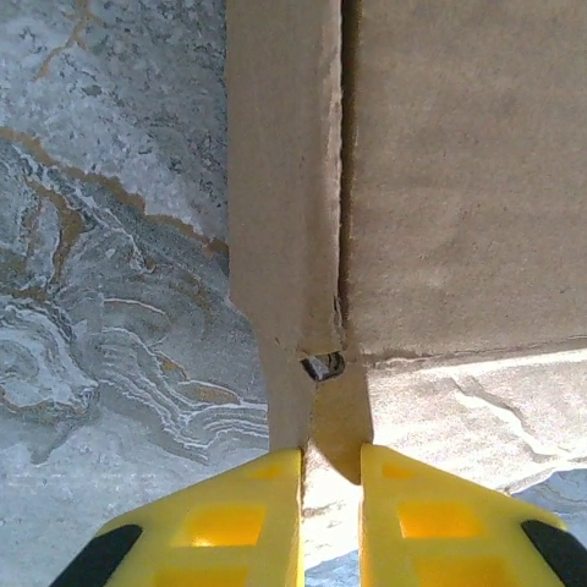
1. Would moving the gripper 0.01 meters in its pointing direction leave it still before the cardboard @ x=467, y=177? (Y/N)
Y
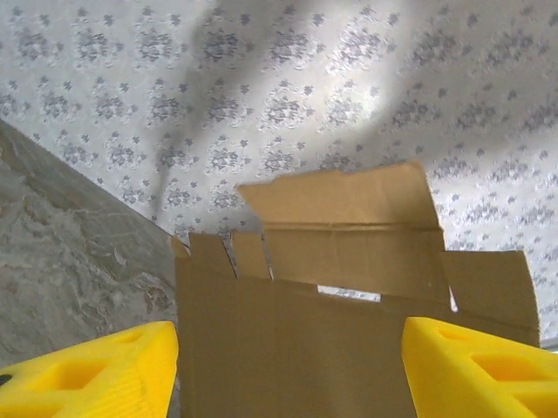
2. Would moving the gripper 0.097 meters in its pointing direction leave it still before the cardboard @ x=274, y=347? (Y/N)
Y
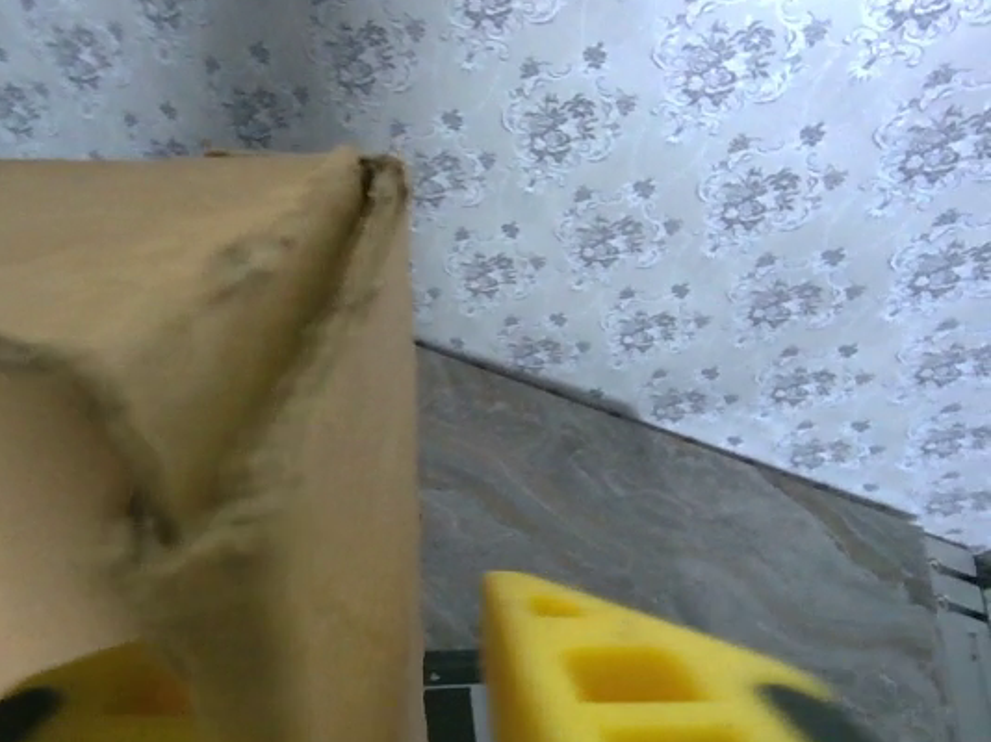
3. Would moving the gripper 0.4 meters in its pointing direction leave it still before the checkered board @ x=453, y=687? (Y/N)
N
